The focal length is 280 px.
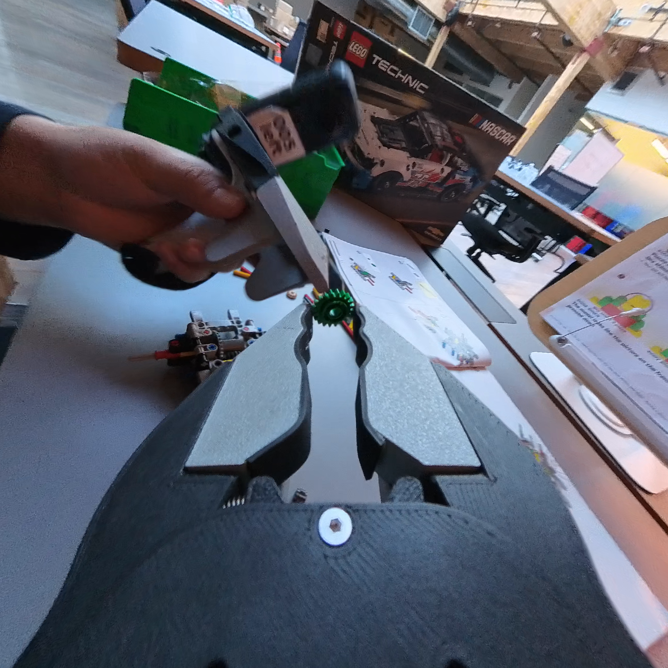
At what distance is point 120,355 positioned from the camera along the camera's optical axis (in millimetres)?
212

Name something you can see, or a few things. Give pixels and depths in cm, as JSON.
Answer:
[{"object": "green bin", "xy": [162, 115], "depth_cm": 35.5}, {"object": "grey desk", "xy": [54, 415], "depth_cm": 17.2}, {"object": "printed box", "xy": [415, 144], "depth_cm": 59.8}, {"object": "half-built model", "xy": [213, 343], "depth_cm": 22.5}]

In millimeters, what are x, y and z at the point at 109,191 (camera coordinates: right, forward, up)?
(-137, 170, 87)

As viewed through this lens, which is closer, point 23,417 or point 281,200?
point 281,200

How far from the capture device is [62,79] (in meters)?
2.109

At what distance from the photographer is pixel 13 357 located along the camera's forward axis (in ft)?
0.602

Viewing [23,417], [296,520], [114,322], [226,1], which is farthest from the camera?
[226,1]

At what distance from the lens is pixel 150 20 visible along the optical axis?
0.776 m

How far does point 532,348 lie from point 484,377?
0.693 feet

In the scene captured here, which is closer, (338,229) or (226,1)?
(338,229)

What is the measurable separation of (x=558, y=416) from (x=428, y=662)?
1.549ft

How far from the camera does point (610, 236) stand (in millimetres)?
1371

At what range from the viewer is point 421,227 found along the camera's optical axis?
0.694 meters

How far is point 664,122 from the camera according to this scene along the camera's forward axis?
478.0 cm

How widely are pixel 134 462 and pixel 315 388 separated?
0.661 feet

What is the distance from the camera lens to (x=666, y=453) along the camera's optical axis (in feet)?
1.002

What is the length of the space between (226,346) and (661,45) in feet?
25.407

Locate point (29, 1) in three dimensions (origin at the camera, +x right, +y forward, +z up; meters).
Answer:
(-3.224, 2.970, 3.526)
